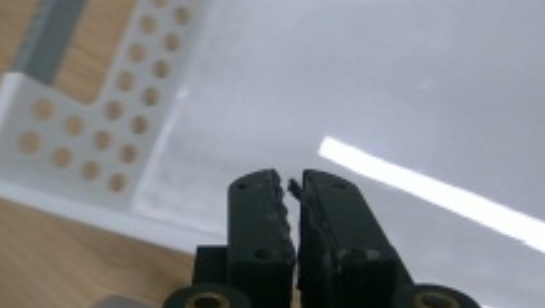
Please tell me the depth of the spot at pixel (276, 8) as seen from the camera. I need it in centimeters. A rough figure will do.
Roughly 26 cm.

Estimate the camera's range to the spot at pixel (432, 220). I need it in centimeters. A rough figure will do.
Roughly 18 cm.

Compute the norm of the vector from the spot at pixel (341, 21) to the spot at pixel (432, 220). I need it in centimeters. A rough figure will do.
Roughly 10 cm.

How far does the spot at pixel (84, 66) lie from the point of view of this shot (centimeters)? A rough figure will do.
Roughly 32 cm.

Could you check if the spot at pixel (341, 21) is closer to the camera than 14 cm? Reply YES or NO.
NO.

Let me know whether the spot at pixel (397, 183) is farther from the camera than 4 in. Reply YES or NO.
YES.

